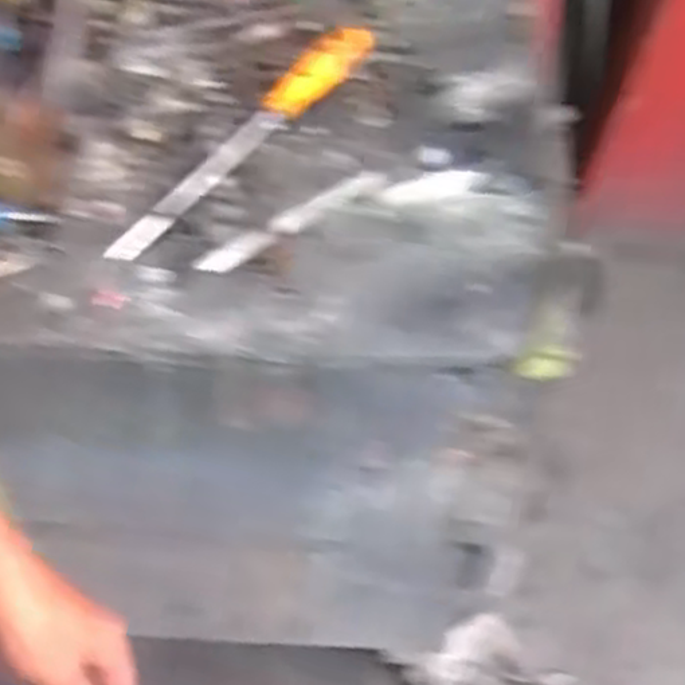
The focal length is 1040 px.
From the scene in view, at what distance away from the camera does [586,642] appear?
1.448 meters

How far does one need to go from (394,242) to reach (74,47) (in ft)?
1.107

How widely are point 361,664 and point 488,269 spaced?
0.803 meters

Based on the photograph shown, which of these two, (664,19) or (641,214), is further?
(641,214)

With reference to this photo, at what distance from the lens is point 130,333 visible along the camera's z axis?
29.46 inches

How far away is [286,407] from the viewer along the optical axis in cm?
80.4

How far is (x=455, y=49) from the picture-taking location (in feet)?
2.985

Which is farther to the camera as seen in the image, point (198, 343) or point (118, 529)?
point (118, 529)

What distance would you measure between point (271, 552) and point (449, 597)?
20.3 centimetres

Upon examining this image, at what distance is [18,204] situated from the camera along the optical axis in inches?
30.82

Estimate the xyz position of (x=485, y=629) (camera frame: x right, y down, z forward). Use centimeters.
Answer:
(19.2, 38.7, 143.1)

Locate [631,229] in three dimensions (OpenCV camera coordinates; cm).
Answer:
(48.5, -19.1, 179.3)

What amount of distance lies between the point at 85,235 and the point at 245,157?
144 millimetres

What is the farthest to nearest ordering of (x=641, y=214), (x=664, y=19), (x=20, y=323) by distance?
(x=641, y=214), (x=664, y=19), (x=20, y=323)

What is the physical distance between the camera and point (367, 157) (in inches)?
33.37

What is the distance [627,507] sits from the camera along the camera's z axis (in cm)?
158.0

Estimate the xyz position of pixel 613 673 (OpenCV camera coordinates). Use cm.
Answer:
(36.2, 44.4, 143.4)

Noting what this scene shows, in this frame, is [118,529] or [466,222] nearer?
[466,222]

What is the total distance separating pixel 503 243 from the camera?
806 mm

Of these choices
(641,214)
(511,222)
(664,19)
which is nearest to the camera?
(511,222)

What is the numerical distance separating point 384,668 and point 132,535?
0.534m

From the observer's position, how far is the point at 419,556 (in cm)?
100.7

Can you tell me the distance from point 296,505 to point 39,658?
34.4cm
